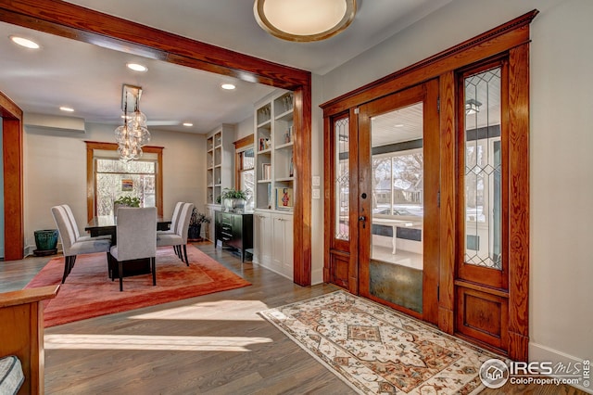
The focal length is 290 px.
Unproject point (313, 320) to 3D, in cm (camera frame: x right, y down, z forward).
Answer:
(16, 111, 259)

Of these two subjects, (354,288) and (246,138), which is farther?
(246,138)

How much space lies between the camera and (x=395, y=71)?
2748mm

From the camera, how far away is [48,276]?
13.1 ft

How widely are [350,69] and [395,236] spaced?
1.94 metres

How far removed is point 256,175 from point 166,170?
3.36 meters

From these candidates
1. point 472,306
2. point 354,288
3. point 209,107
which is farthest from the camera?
point 209,107

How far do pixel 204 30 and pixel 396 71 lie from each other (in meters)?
1.82

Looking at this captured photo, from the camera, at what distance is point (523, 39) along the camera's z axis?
188cm

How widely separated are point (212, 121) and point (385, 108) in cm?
428

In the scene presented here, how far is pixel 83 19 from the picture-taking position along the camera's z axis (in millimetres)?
2279

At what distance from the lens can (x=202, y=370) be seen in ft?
6.19

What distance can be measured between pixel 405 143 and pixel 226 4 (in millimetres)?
1953

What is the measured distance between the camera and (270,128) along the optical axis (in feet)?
15.7

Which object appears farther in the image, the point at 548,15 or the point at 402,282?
the point at 402,282

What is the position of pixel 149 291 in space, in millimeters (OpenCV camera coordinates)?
(-1732, 1109, 3371)

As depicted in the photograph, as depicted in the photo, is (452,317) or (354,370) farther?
(452,317)

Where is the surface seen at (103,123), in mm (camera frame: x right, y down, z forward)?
(-4216, -1608, 6238)

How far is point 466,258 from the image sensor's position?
7.45 feet

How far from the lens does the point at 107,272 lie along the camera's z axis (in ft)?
13.7

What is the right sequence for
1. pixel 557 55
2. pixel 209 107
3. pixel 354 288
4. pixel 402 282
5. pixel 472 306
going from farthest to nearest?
pixel 209 107, pixel 354 288, pixel 402 282, pixel 472 306, pixel 557 55

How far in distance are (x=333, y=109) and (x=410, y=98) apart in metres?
1.07

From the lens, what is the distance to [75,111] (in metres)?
5.35
